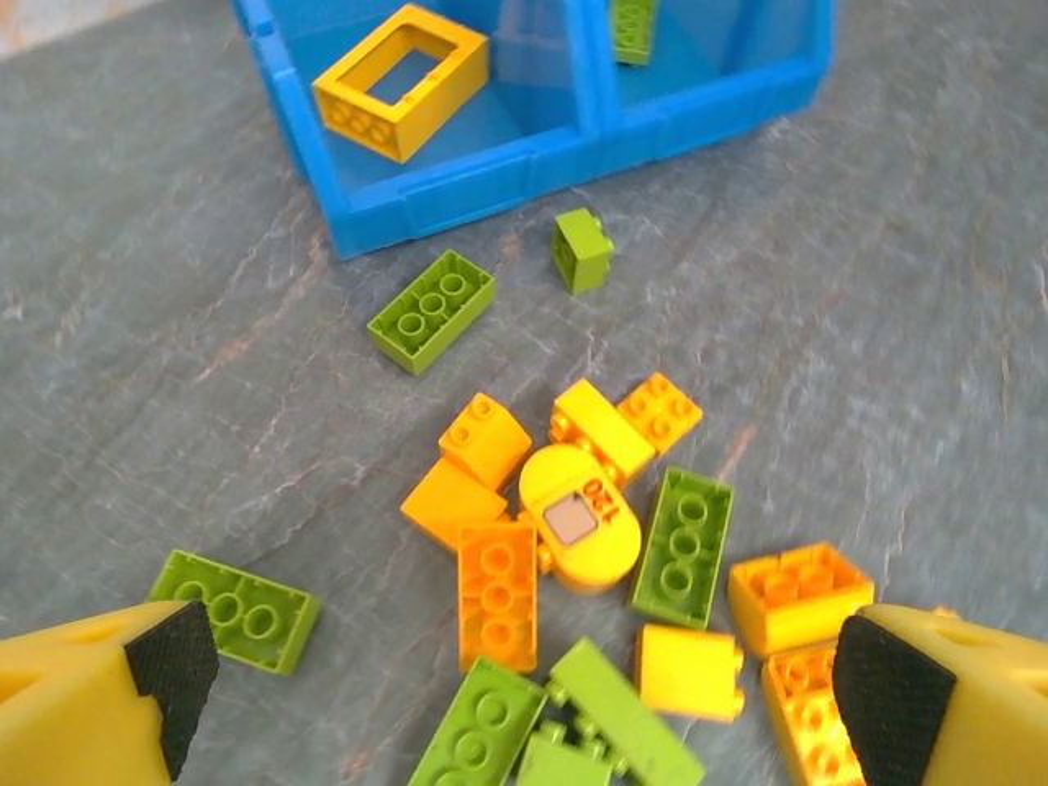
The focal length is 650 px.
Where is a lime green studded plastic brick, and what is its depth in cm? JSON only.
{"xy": [264, 618], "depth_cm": 26.6}
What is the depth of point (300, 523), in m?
0.301
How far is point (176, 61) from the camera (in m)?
0.446
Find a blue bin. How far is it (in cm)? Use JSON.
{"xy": [562, 118], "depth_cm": 35.3}
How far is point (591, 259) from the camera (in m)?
0.340
